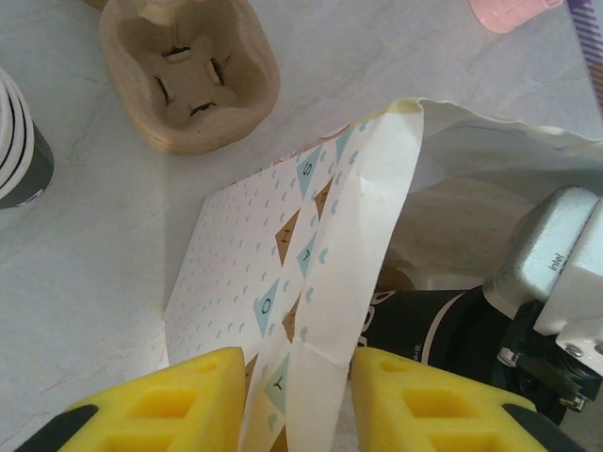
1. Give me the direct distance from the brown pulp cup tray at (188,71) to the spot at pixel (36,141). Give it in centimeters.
12.2 centimeters.
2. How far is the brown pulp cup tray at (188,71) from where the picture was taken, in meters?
0.279 meters.
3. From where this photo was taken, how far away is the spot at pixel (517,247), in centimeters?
11.0 centimeters.
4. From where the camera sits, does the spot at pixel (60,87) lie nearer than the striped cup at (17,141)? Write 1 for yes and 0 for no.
0
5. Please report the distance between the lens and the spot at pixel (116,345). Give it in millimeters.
293 millimeters.
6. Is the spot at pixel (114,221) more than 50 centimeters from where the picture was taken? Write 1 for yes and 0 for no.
0
